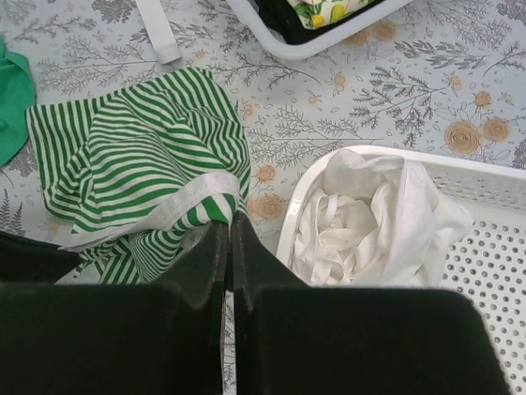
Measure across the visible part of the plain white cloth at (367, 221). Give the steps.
Actual size ≈ 15.8 cm
Opposite edges: (301, 213), (465, 235)
Size in the image = sqrt((465 - 301)^2 + (235 - 213)^2) = 165 px
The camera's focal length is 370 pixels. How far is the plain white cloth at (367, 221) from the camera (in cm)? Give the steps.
Depth = focal length * actual size / size in the image = 370 * 15.8 / 165 = 35.4 cm
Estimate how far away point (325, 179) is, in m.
0.347
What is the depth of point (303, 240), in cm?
34.4
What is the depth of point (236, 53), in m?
0.462
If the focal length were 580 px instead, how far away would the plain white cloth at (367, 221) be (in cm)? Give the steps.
Depth = focal length * actual size / size in the image = 580 * 15.8 / 165 = 55.5 cm
